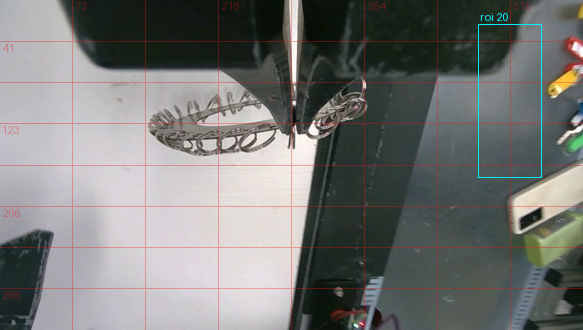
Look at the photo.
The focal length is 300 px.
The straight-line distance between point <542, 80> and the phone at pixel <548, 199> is 0.210 meters.
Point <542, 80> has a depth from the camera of 0.449 meters.
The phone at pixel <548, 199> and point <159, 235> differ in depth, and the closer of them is point <159, 235>.
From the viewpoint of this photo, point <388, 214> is 0.448 meters away.
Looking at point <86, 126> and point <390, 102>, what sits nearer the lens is point <86, 126>.
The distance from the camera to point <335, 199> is 0.418 meters.
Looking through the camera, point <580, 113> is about 0.481 meters away.
